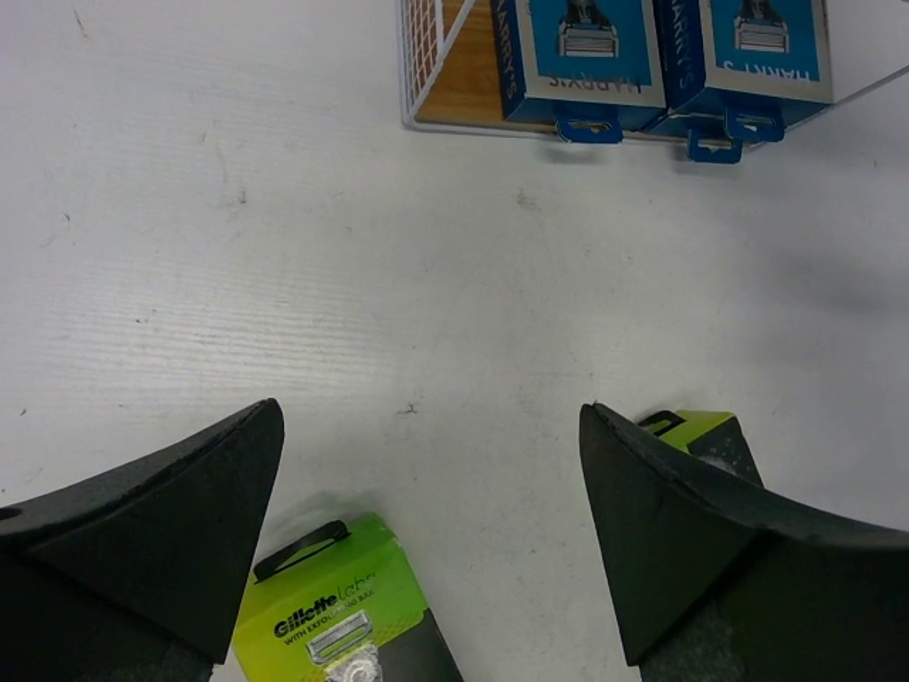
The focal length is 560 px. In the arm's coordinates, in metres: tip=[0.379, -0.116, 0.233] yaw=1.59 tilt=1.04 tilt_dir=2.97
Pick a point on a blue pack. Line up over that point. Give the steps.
Blue pack: at (578, 60)
Going straight down, the gripper lands at: (340, 412)
Offset right in the picture ≈ 0.141 m
Offset up in the picture ≈ 0.233 m
Picture right, in the arm's axes = (cos(yaw), sin(yaw)) = (cos(1.59), sin(1.59)) = (-0.019, 1.000)
Picture up, in the arm's axes = (-sin(yaw), cos(yaw)) = (-1.000, -0.019)
Move = offset right × picture right + offset up × picture up = 0.141 × (-0.019, 1.000) + 0.233 × (-1.000, -0.019) = (-0.236, 0.137) m
Goal = tip + move = (0.379, -0.116) + (-0.236, 0.137) = (0.143, 0.021) m
Length of the move = √((-0.236)² + 0.137²) = 0.273 m
Lined up before moving (within 0.02 m)? 0.273 ≥ 0.02, so no
